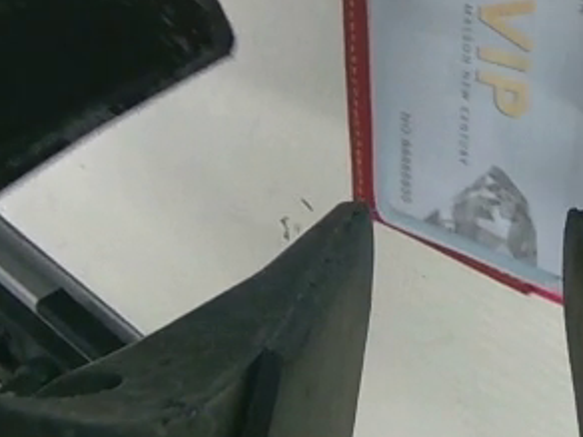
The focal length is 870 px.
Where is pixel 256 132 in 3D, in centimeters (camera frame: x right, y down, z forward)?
(-0.9, -2.6, 26.6)

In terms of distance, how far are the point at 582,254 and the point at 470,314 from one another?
0.119 metres

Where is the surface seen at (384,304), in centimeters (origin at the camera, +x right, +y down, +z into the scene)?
(2.8, 2.5, 25.8)

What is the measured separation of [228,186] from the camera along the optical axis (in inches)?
11.45

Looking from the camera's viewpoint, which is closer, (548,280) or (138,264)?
(548,280)

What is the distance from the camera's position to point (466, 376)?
0.246 m

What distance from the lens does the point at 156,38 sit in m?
0.149

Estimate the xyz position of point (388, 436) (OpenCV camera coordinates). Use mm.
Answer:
(32, 70, 288)

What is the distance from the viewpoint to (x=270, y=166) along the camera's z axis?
26.8 centimetres

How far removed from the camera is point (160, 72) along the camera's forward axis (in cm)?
15.1

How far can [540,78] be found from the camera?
0.587ft

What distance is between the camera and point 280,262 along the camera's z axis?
0.116 metres

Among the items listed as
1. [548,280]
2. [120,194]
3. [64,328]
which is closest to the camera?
[548,280]

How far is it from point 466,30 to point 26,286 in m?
0.317

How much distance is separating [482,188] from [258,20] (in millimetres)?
80

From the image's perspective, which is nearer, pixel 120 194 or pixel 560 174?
pixel 560 174

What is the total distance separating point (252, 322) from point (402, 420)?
0.195 meters

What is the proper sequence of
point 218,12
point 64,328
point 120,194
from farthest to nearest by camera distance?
point 64,328 → point 120,194 → point 218,12

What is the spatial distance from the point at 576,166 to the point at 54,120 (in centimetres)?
10.3

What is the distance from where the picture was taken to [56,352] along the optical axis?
447 millimetres

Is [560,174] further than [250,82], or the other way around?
[250,82]

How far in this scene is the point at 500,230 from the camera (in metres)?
0.208

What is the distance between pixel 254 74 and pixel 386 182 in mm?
52
